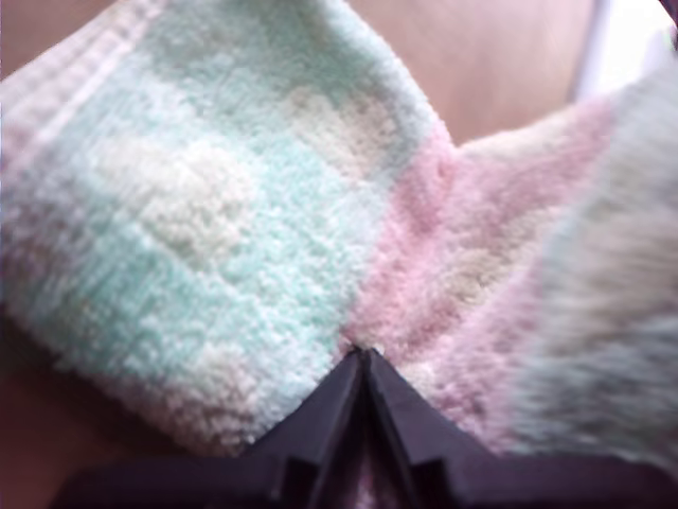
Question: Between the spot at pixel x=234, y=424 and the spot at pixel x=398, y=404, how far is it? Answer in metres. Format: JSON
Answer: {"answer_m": 0.037}

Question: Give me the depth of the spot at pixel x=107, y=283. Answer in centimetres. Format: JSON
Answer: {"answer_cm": 9.6}

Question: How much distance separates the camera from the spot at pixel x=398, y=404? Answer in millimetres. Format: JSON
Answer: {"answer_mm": 98}

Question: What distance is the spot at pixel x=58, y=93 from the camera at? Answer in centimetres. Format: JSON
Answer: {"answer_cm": 9.8}

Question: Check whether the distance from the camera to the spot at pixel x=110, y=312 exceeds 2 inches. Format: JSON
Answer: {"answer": true}

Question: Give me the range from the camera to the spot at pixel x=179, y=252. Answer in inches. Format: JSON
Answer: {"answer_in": 4.1}

